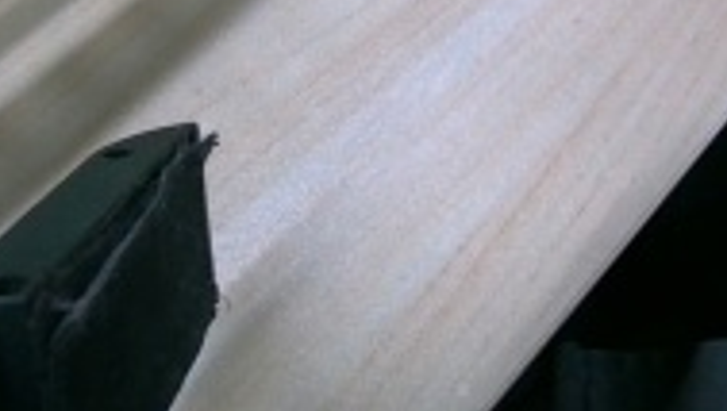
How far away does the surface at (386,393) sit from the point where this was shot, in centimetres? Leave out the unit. 11.4
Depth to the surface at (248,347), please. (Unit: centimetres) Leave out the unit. 11.6
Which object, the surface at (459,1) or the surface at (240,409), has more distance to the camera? surface at (459,1)
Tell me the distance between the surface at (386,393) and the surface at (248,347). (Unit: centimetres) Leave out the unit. 1.9
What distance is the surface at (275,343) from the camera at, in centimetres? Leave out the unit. 11.7
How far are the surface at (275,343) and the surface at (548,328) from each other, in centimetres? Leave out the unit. 3.7
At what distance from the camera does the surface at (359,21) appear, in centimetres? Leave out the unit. 13.3
